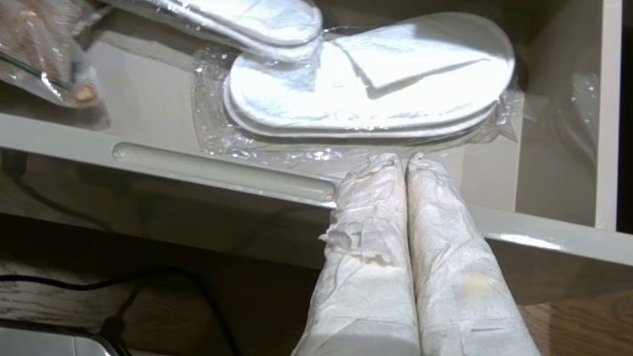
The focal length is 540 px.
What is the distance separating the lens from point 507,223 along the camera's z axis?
307mm

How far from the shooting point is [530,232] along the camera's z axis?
307 millimetres

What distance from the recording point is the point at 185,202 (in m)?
0.340

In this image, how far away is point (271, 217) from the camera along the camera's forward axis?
1.124 feet

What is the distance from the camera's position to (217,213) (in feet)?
1.163

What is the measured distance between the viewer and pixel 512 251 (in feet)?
1.048

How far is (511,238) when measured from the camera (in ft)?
0.996

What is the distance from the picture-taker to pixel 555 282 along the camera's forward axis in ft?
1.209
